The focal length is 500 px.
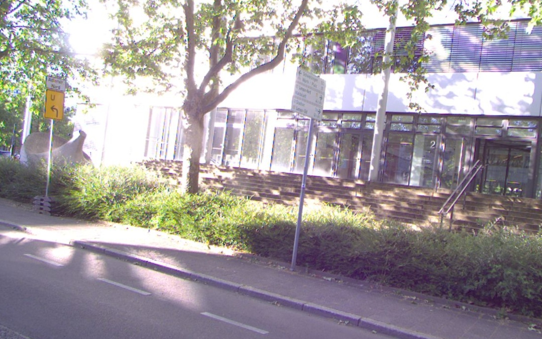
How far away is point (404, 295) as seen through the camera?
26.6 ft

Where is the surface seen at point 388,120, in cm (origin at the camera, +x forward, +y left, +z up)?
(2243, -535, 214)

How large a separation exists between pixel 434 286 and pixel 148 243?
19.0ft

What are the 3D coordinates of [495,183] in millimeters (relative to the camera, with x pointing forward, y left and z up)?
(57828, -26754, -1594)

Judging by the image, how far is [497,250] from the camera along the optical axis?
26.7 ft

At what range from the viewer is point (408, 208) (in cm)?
1573

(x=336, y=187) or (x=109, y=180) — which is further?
(x=336, y=187)

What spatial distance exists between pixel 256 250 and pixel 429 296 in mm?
3640

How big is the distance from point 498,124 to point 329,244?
18.3m

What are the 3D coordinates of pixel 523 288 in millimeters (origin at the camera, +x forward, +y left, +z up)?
(7134, -3766, -1706)

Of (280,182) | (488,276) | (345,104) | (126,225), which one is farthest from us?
(345,104)

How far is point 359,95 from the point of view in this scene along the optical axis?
23.1 metres

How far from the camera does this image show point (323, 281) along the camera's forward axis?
8.58 metres

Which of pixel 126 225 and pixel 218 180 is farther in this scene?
pixel 218 180

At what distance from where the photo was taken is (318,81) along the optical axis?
9.21m

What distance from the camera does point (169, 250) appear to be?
10.1 meters

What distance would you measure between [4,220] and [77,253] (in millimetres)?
3915

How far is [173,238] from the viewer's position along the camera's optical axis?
441 inches

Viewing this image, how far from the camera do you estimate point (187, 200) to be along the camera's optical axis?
38.1 feet

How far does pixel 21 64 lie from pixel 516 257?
22.1m

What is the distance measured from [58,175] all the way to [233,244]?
659 cm

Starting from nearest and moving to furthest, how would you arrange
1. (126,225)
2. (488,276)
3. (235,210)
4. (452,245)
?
(488,276) < (452,245) < (235,210) < (126,225)
